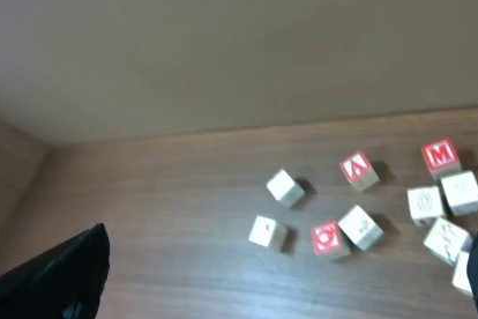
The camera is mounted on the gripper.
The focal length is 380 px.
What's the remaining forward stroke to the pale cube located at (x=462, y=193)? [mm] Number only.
223
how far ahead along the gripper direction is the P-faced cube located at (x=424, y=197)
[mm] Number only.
236
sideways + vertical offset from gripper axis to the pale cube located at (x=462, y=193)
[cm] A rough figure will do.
17 right, 15 down
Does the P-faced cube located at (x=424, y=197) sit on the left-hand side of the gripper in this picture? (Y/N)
N.
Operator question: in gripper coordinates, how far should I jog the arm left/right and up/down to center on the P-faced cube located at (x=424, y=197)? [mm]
135 right, 164 down
